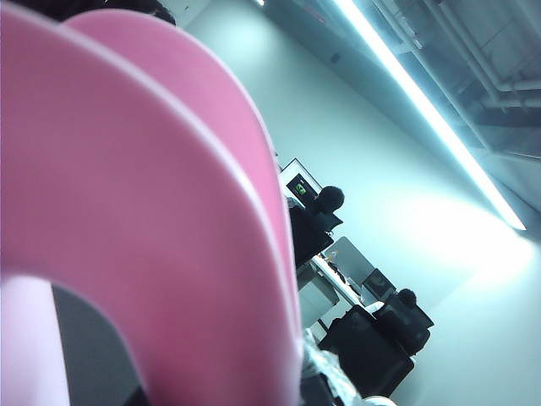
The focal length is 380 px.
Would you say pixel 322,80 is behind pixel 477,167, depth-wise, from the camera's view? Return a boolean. true
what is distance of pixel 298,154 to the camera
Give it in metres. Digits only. 4.16
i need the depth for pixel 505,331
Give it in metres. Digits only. 3.18
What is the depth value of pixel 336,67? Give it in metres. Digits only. 4.25
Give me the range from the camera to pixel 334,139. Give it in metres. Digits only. 4.14
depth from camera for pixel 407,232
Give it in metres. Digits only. 3.93
